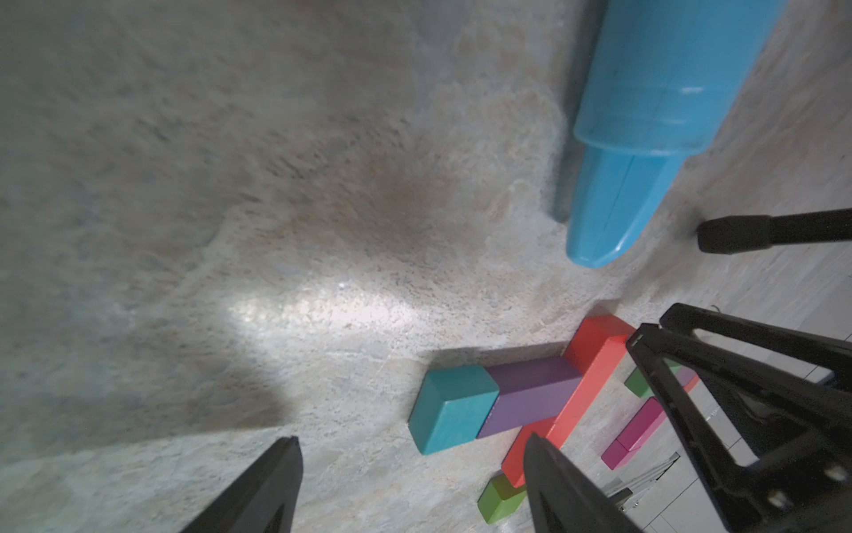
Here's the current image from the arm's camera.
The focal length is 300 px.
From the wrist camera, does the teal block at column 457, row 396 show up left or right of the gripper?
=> right
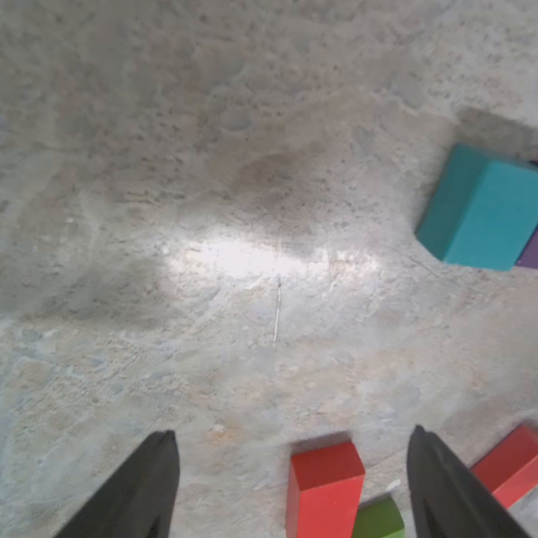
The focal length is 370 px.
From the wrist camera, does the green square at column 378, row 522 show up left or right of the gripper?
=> right
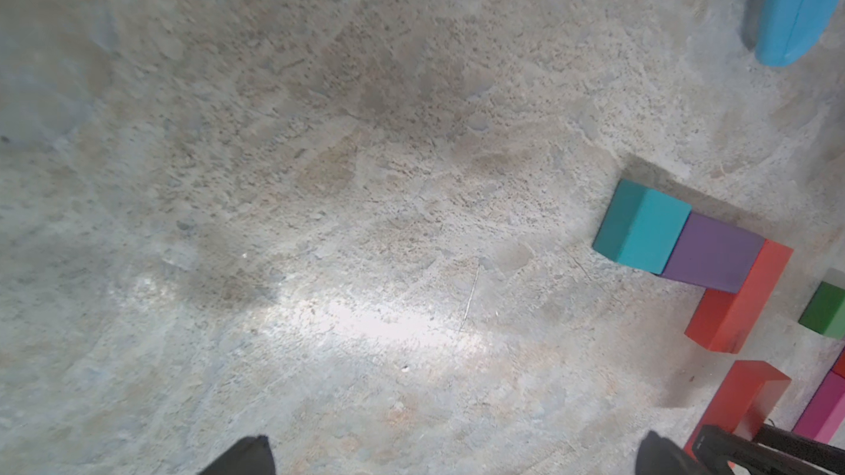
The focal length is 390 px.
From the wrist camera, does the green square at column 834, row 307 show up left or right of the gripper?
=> right
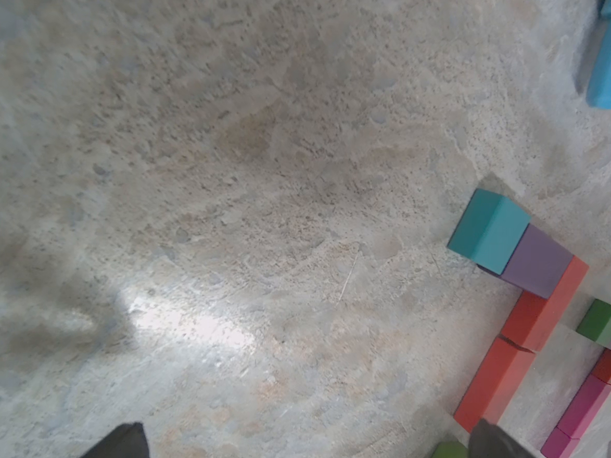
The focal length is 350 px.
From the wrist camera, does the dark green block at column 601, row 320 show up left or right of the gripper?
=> right
